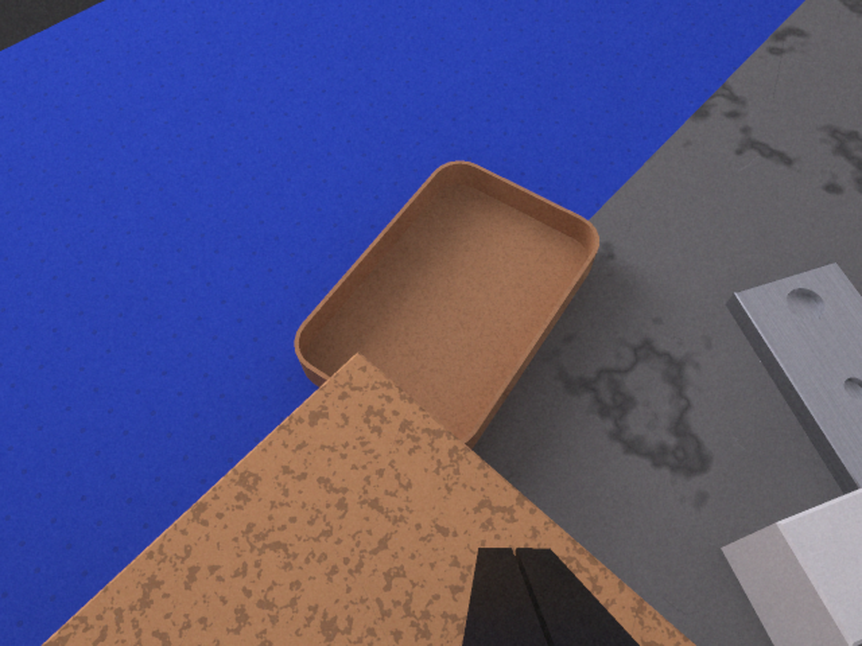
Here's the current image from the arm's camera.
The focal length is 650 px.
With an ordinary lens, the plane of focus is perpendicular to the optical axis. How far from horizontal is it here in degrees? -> 28°
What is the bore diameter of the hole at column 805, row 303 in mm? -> 14 millimeters
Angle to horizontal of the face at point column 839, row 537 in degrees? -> 0°
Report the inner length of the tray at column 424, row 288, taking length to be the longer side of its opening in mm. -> 111 millimeters
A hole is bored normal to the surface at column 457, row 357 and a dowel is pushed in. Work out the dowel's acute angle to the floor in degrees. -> 90°
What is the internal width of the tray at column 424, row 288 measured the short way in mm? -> 74 millimeters
